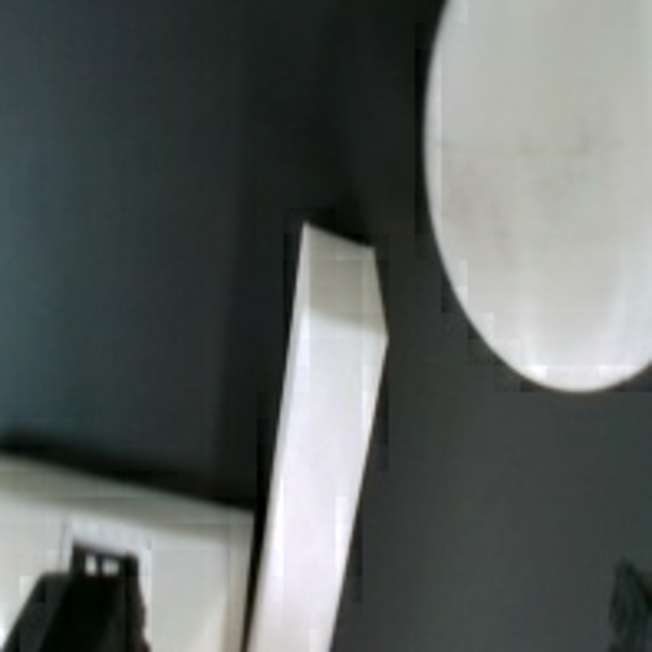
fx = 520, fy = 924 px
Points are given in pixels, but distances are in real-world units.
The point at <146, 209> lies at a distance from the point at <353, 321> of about 2.5 inches.
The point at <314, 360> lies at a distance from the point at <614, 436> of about 4.3 inches.
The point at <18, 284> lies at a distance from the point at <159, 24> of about 2.4 inches.
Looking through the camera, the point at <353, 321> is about 4.8 inches away.
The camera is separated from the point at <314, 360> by 4.9 inches.
